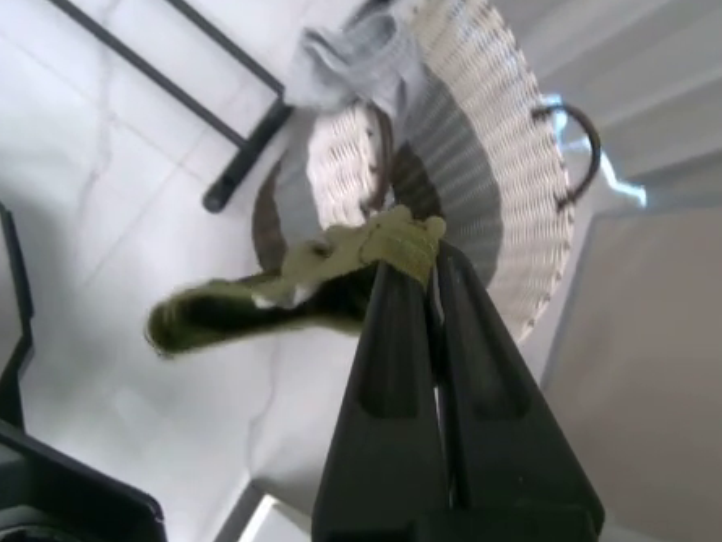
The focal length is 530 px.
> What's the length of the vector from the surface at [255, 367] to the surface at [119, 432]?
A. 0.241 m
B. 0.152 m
A
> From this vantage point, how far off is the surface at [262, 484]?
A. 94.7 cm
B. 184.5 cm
A
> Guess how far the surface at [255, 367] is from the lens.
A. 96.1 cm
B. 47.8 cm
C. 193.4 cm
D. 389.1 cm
A
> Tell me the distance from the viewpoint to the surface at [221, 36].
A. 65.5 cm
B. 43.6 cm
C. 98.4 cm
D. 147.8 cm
C
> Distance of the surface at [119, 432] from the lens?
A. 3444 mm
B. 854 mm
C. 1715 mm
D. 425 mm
B
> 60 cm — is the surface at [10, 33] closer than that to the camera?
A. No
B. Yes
A
